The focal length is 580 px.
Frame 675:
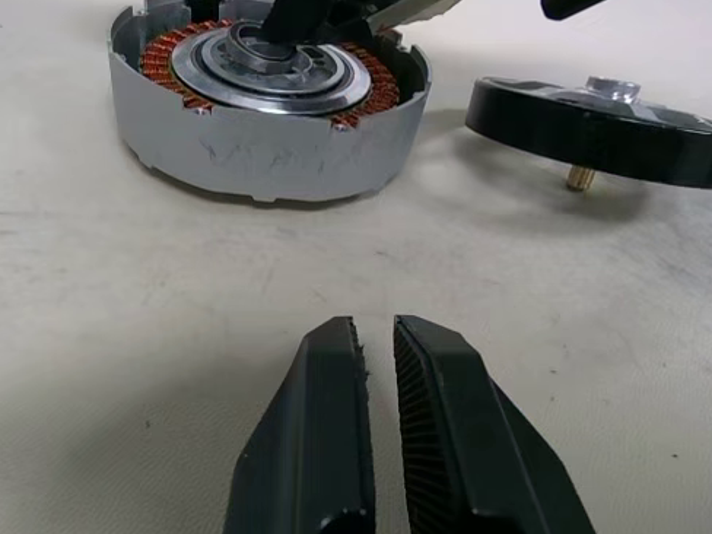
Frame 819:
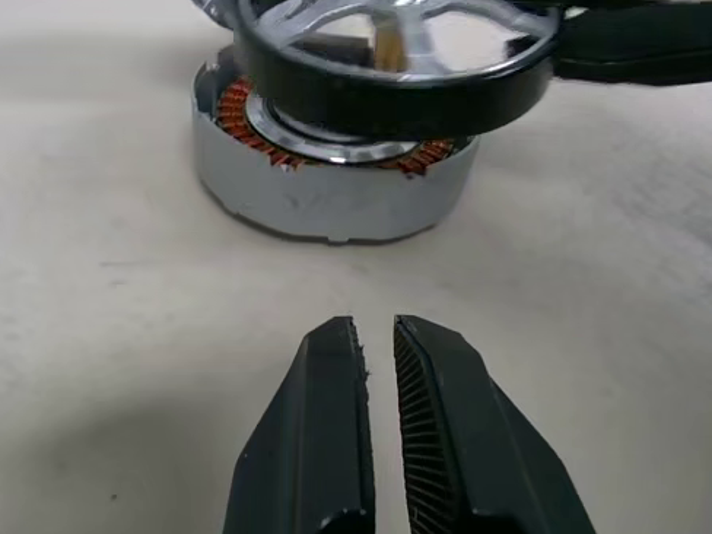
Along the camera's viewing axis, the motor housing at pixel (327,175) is 152mm out.
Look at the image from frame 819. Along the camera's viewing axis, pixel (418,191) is 164mm out.
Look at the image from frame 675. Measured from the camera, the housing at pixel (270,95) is 156mm away.
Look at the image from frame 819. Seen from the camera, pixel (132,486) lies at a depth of 111mm.
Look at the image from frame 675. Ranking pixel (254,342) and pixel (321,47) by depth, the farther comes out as pixel (321,47).
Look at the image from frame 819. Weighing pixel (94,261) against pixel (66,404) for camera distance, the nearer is pixel (66,404).
